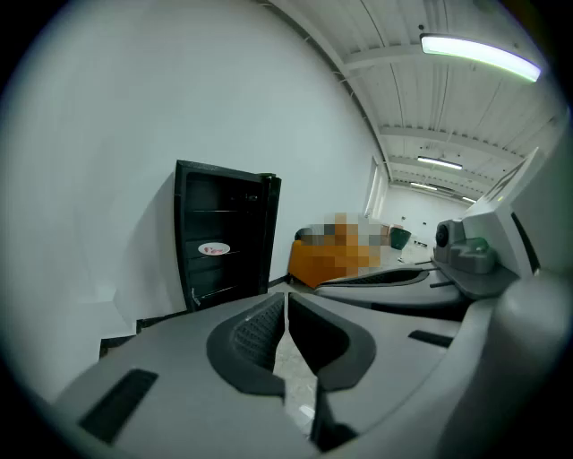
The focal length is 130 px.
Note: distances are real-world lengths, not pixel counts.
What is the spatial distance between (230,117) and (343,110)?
66.94 inches

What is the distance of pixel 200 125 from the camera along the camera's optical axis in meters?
0.54

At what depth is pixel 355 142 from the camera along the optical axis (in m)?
1.92

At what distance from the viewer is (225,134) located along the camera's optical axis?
0.65 metres

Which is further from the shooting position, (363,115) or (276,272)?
(363,115)

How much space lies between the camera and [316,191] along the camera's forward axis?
1474mm

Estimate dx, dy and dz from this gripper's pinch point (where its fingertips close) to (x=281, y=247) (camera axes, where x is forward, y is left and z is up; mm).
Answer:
(1222, 65, -131)

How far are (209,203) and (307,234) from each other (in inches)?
41.58

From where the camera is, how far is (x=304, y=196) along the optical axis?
4.462ft

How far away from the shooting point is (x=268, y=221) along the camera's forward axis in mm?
620

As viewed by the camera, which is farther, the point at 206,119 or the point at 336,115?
the point at 336,115

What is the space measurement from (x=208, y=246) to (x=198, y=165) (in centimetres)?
41.8

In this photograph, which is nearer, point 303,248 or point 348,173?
point 303,248

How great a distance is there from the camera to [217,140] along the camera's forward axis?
635mm

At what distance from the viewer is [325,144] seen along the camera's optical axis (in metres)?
1.35

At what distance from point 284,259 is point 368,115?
3.08 meters

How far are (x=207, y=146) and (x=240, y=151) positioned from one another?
0.688ft

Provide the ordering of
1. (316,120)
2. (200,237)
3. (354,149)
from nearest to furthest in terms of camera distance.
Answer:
(200,237) → (316,120) → (354,149)

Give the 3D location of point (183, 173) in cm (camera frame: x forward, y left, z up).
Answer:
(35.5, 33.2, 18.0)

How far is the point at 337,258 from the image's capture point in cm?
117.6

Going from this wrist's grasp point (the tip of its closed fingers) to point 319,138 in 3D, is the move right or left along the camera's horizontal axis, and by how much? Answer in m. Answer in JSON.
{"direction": "right", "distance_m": 0.329}

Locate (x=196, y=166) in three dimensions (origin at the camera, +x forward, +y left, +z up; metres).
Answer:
(0.378, 0.303, 0.211)

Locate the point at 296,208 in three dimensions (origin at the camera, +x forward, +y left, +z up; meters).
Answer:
(1.320, -0.094, 0.207)

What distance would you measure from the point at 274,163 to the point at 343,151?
1277mm

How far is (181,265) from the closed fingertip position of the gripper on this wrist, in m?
0.53

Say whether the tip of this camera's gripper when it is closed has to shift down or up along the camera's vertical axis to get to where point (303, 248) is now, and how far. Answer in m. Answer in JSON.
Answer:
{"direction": "down", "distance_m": 0.148}

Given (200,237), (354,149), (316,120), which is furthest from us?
(354,149)
